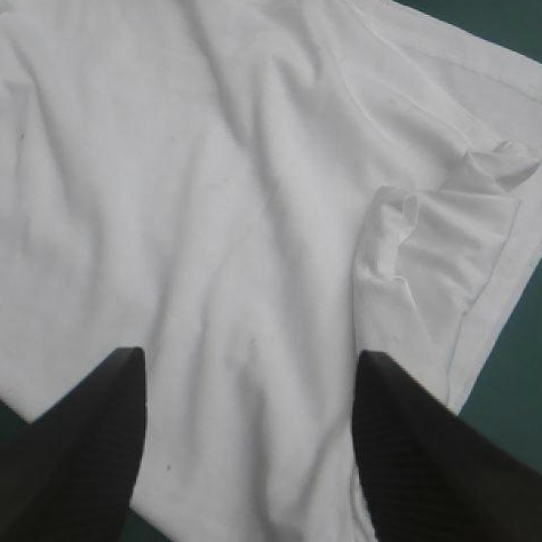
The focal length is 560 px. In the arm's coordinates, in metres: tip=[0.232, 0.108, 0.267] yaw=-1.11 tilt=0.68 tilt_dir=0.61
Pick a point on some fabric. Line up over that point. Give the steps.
Fabric: pixel (199, 222)
Spot straight below the gripper: (284, 408)
Gap right in the picture: about -0.050 m
Gap up in the picture: about 0.105 m
Picture right, in the arm's axes = (cos(yaw), sin(yaw)) = (cos(-1.11), sin(-1.11)) = (0.445, -0.896)
Picture up, in the arm's axes = (-sin(yaw), cos(yaw)) = (0.896, 0.445)
Move = gap right * picture right + gap up * picture up = -0.050 * (0.445, -0.896) + 0.105 * (0.896, 0.445) = (0.072, 0.092) m
New position = tip + move = (0.232, 0.108) + (0.072, 0.092) = (0.304, 0.200) m
Distance to move = sqrt(0.072^2 + 0.092^2) = 0.117 m
Already lined up (within 0.02 m)? 0.117 >= 0.02, so no
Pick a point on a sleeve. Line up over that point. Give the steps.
Sleeve: pixel (451, 222)
Spot straight below the gripper: (284, 408)
Gap right in the picture: about 0.094 m
Gap up in the picture: about 0.102 m
Picture right, in the arm's axes = (cos(yaw), sin(yaw)) = (cos(-1.11), sin(-1.11)) = (0.445, -0.896)
Picture up, in the arm's axes = (-sin(yaw), cos(yaw)) = (0.896, 0.445)
Move = gap right * picture right + gap up * picture up = 0.094 * (0.445, -0.896) + 0.102 * (0.896, 0.445) = (0.133, -0.039) m
New position = tip + move = (0.232, 0.108) + (0.133, -0.039) = (0.365, 0.069) m
Distance to move = sqrt(0.133^2 + (-0.039)^2) = 0.139 m
Already lined up (within 0.02 m)? 0.139 >= 0.02, so no
